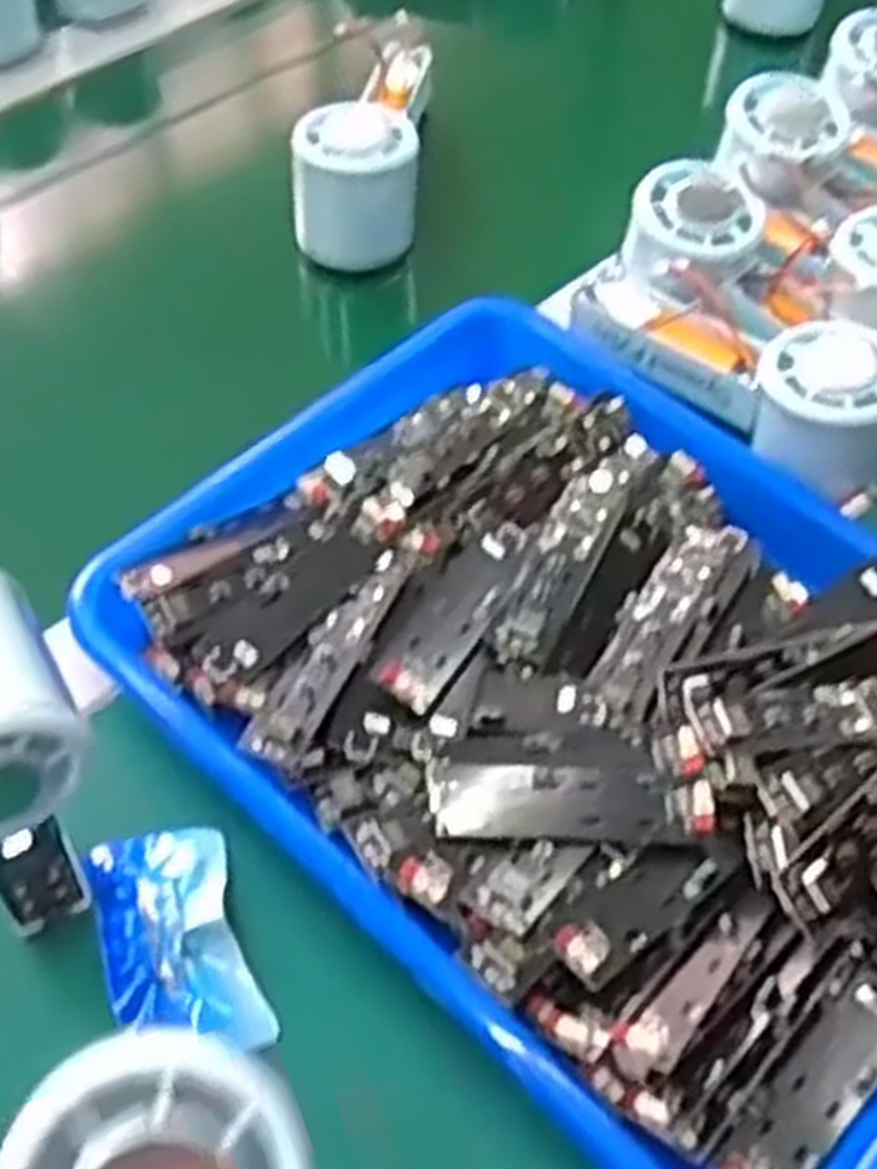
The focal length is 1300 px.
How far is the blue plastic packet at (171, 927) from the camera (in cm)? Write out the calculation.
Edge pixels: (195, 827), (245, 1050)
Real size ≈ 7.5 cm
Size in the image = sqrt((245 - 195)^2 + (1050 - 827)^2) = 229 px
Distance from the camera = focal length * real size / size in the image = 1300 * 7.5 / 229 = 42.6 cm
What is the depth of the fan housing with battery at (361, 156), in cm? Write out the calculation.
Edge pixels: (393, 39), (368, 274)
Real size ≈ 11.7 cm
Size in the image = sqrt((393 - 368)^2 + (274 - 39)^2) = 236 px
Distance from the camera = focal length * real size / size in the image = 1300 * 11.7 / 236 = 64.4 cm
